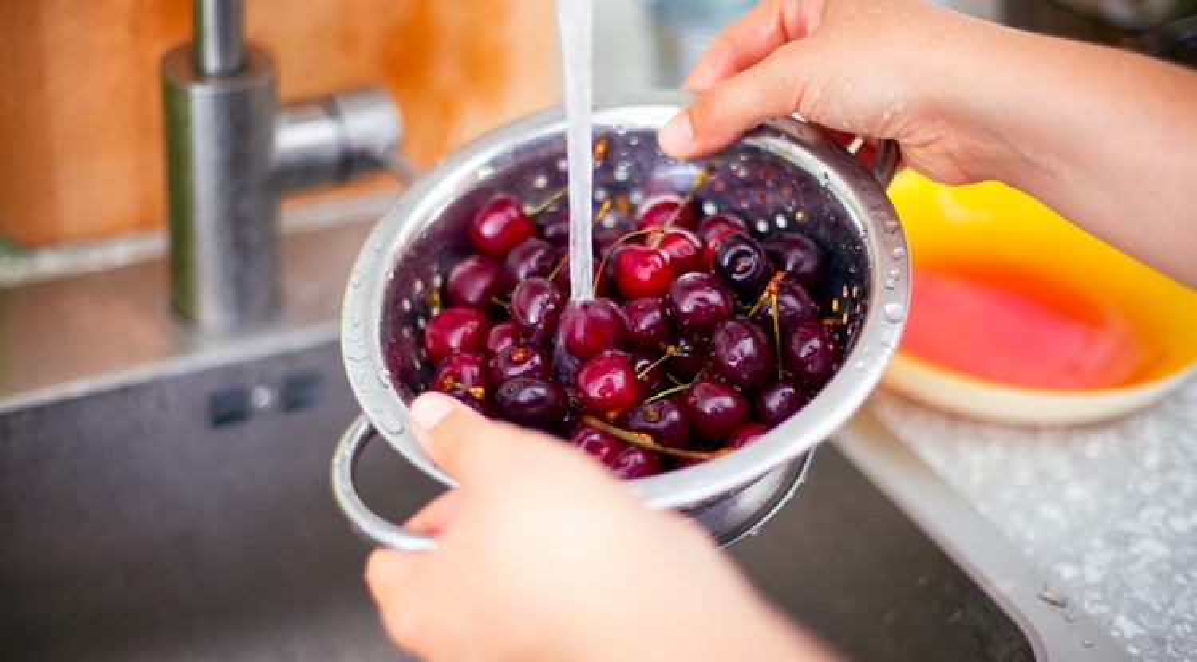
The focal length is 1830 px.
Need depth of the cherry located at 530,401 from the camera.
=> 62.8 centimetres
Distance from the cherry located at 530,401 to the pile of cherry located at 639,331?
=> 5.9 centimetres
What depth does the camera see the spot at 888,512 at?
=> 76.3 centimetres
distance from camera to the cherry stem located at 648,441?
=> 62.4 centimetres
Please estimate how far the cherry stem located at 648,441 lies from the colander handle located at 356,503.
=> 10.3 centimetres
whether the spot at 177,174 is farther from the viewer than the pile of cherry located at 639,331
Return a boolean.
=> True
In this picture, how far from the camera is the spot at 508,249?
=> 70.2 centimetres
